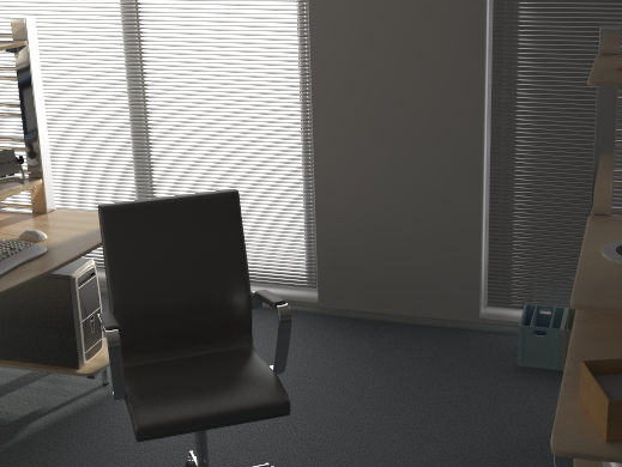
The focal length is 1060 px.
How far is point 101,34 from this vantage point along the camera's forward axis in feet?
17.6

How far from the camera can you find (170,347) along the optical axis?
3715 millimetres

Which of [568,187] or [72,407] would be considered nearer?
[72,407]

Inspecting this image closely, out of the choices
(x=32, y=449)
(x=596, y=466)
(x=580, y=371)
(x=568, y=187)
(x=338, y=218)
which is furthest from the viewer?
(x=338, y=218)

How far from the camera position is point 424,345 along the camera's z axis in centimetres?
490

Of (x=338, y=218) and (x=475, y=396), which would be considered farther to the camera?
(x=338, y=218)

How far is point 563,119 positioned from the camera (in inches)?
184

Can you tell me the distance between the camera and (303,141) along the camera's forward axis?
5.11 m

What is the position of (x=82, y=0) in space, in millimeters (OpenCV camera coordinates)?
(-1153, -1176, 5334)

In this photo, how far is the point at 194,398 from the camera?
3.34 m

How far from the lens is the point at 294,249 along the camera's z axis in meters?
5.32

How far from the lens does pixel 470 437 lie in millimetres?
4119

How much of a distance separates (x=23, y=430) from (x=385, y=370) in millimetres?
1534

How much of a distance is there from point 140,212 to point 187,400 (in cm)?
69

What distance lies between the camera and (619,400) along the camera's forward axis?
8.63 feet

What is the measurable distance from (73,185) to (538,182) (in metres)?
2.39

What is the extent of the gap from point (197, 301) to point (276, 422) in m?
0.85

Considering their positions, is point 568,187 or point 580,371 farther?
point 568,187

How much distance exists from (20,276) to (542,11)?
7.97 ft

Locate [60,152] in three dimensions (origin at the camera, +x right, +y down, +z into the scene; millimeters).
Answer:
(-1301, -422, 5532)

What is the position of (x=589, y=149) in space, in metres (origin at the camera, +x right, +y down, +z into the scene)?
(1.23, -0.38, 4.69)

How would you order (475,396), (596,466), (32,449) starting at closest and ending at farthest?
(596,466), (32,449), (475,396)

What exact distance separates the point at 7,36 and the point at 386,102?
1.67 m
